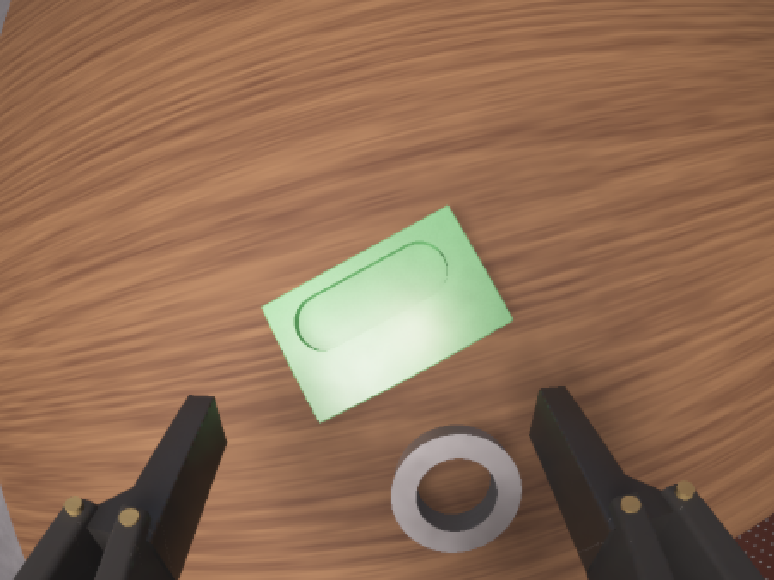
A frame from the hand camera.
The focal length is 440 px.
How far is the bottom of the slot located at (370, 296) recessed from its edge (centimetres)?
0.6
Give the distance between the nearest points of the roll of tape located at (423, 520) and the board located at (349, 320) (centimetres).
2.5
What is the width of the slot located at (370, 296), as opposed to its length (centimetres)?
2.3
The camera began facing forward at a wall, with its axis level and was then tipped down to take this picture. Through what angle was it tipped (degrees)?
83
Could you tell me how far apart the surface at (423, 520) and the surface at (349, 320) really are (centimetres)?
8.8
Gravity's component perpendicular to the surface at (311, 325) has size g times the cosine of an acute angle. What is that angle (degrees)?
0
